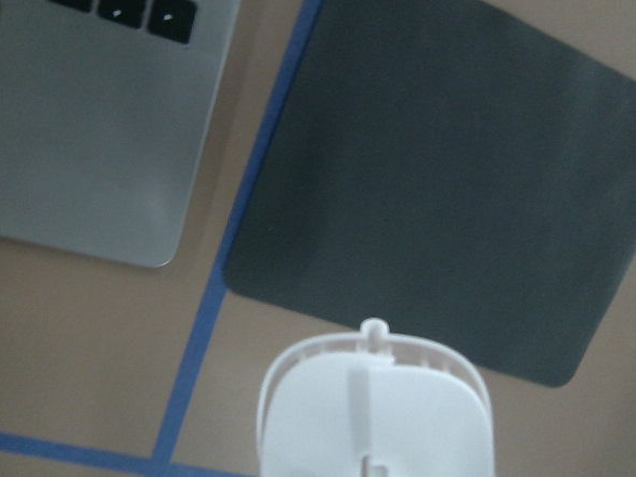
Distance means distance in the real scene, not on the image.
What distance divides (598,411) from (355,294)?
17.8cm

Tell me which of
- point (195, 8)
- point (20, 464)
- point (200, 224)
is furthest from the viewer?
point (20, 464)

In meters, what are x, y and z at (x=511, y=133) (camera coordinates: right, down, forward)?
(0.097, -0.052, 0.249)

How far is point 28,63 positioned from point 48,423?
17.3 centimetres

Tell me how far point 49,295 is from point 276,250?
0.108 metres

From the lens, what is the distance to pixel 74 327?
0.798 feet

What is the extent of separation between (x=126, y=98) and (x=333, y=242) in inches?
4.46

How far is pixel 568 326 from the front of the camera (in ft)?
0.934

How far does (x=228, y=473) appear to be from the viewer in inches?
10.92

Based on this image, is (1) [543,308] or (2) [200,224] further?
(1) [543,308]

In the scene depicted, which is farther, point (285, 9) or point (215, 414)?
point (215, 414)

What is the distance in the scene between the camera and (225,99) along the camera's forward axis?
224mm

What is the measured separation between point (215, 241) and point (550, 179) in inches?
6.85

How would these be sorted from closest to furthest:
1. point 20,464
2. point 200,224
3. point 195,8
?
point 195,8 → point 200,224 → point 20,464

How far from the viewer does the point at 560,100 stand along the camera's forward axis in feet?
0.815

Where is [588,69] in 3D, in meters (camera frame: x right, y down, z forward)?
(0.133, -0.083, 0.246)

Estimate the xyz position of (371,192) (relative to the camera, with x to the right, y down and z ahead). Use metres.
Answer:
(0.026, -0.023, 0.247)

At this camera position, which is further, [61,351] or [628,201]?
[628,201]

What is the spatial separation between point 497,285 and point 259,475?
172 mm

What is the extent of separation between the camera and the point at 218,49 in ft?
0.701

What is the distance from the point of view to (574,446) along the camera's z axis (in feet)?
1.016

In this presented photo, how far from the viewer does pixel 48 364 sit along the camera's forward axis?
246mm

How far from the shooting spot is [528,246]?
26.7cm
